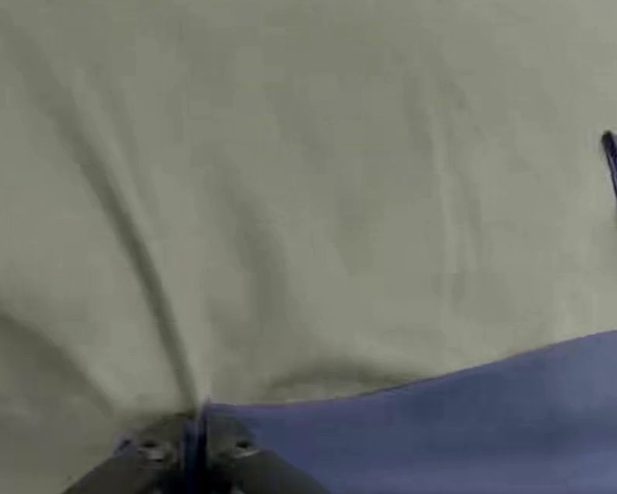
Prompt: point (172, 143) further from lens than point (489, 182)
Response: No.

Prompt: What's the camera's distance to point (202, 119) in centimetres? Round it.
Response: 14

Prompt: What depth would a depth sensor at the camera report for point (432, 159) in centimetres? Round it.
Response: 16

